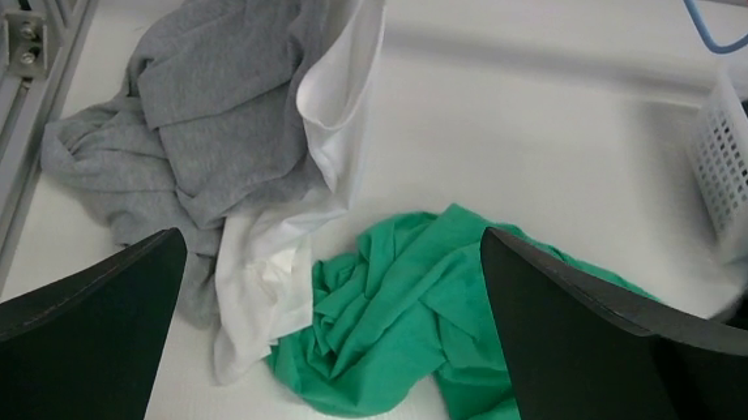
**From the tips of the fingers, how far is it to the grey garment @ [199, 142] in centimetres?**
27.0 cm in a straight line.

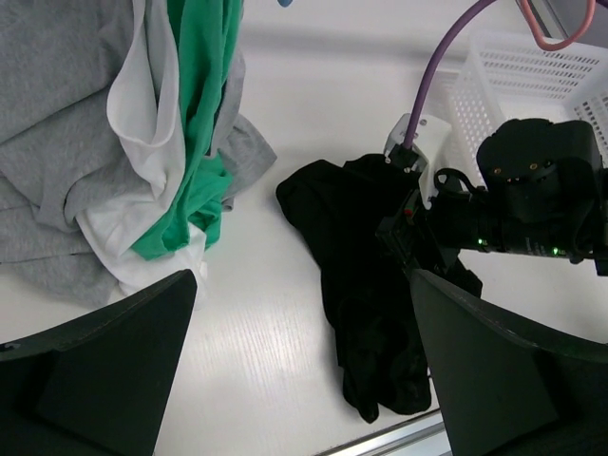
**From the tips of the fingers, how far is it to the black cloth @ [336, 204] in centimetres?**
26.8 cm in a straight line.

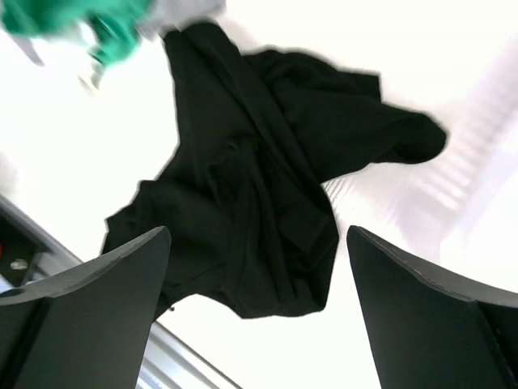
**From the tips of the fingers, how far is it to the black garment @ [273, 123] in centimetres?**
13.5 cm in a straight line.

